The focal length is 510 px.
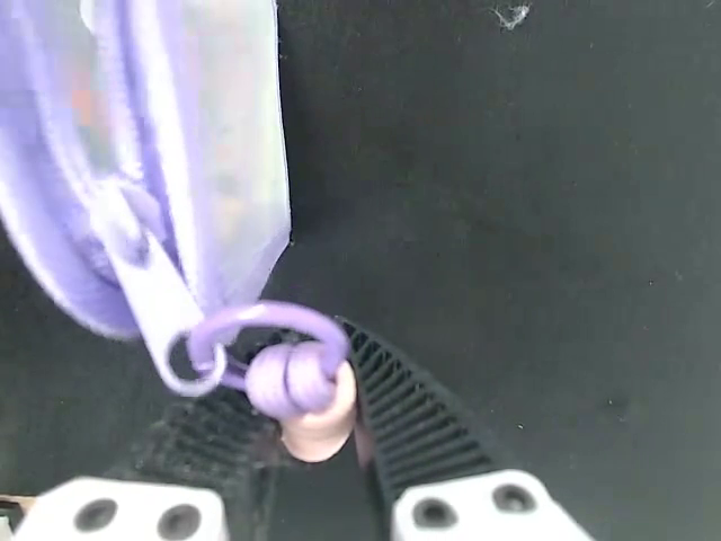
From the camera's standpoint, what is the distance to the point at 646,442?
343 millimetres

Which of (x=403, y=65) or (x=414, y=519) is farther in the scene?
(x=403, y=65)

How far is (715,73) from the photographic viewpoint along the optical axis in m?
0.337

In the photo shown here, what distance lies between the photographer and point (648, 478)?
346 mm

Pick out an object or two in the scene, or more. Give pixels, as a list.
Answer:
- cord [272, 321]

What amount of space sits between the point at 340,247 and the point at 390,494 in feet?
0.685

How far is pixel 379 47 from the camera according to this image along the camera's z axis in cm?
28.6

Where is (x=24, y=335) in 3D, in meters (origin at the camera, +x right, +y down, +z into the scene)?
(-0.161, 0.034, 0.250)

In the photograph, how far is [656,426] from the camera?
0.344m

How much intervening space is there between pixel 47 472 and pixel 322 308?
16.1 centimetres

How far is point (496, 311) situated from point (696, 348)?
0.501 ft

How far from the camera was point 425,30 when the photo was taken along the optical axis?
292mm

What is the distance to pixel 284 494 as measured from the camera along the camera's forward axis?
0.947ft

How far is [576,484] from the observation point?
33.2cm

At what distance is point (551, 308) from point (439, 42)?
0.568 ft

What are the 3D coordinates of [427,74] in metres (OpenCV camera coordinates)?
(0.042, -0.108, 0.293)

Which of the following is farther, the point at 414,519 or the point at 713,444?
the point at 713,444
